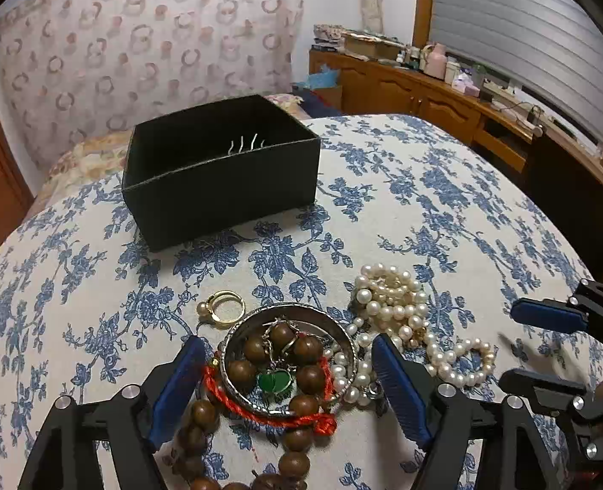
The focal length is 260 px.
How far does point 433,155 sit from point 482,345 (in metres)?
0.248

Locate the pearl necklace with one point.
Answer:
(396, 303)

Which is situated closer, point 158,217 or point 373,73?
point 158,217

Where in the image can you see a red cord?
[311, 423]

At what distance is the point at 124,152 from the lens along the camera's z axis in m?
0.890

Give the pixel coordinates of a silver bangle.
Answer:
(247,401)

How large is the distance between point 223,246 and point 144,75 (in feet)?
6.403

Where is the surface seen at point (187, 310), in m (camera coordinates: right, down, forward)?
(-0.065, 0.037, 0.137)

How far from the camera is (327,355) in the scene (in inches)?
4.71

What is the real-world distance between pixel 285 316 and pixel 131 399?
8.3 cm

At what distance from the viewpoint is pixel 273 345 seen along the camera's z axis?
11.4cm

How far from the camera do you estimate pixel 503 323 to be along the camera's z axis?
0.137m

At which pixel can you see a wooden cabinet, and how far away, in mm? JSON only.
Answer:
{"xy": [417, 95], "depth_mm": 1186}

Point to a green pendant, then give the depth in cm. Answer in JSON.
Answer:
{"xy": [275, 382], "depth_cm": 10.4}

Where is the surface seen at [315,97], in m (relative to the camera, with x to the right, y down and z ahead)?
(0.084, -0.799, 1.256)

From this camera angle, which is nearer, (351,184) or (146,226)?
(146,226)

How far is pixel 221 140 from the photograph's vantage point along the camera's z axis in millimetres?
244

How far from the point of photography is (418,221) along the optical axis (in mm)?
198

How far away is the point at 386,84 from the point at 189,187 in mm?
1636

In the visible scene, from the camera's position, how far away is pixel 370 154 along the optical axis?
0.882 ft

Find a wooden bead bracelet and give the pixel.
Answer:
(205, 414)

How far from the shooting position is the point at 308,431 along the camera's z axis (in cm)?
8.9

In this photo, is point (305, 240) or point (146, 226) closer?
point (146, 226)
